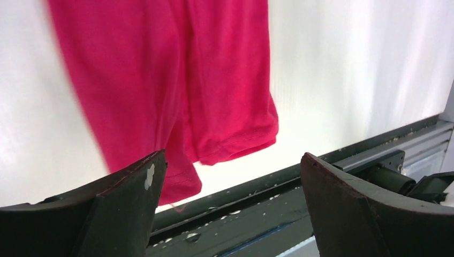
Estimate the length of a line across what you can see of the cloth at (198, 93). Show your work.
Physical size ≈ 18.2 cm
Edges: (81, 104), (269, 87)
Apparent size = sqrt((269 - 81)^2 + (104 - 87)^2) = 189 px
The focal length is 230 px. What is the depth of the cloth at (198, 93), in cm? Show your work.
Distance = focal length * physical size / apparent size = 230 * 18.2 / 189 = 22.1 cm
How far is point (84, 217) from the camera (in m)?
0.069
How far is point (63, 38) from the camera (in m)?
0.167
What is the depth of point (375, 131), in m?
0.413
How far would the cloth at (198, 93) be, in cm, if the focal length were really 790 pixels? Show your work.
Distance = focal length * physical size / apparent size = 790 * 18.2 / 189 = 76.1 cm
